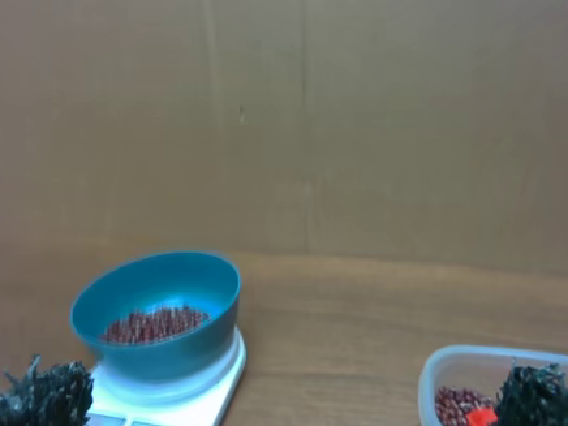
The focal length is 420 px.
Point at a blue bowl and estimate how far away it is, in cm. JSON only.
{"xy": [170, 279], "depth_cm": 50.9}
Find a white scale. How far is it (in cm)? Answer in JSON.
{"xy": [155, 418], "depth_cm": 38.7}
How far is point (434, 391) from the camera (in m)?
0.34
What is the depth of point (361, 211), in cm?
65.5
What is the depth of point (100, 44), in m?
0.65
